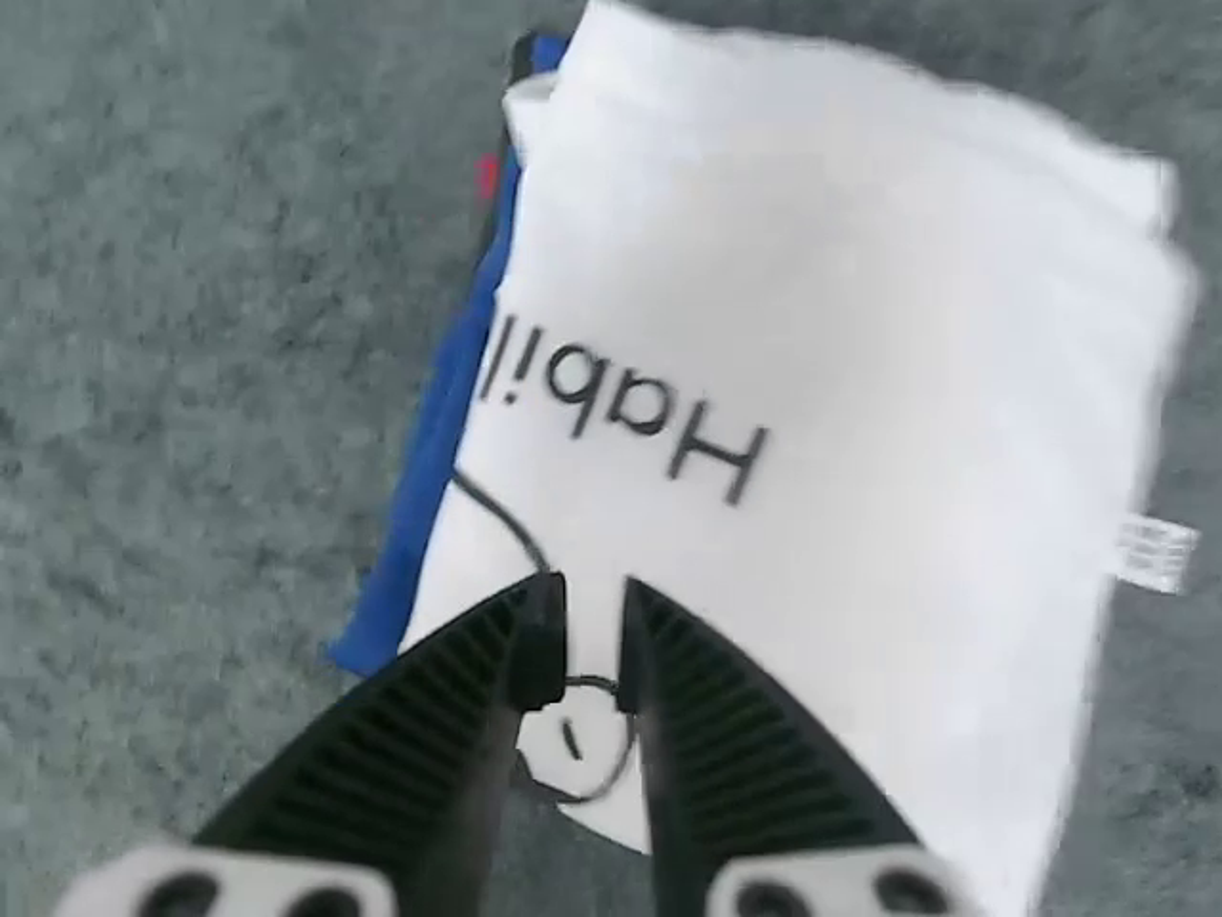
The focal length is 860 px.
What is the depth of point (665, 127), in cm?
19.7
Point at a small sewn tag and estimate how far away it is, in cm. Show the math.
Location: (1150, 551)
Endpoints: (1147, 589), (1163, 522)
Apparent size = sqrt((1163 - 1147)^2 + (589 - 522)^2) = 69 px
Real size ≈ 2.2 cm
Distance from the camera = focal length * real size / apparent size = 860 * 2.2 / 69 = 27.4 cm
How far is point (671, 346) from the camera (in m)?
0.198
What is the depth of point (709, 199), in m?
0.198
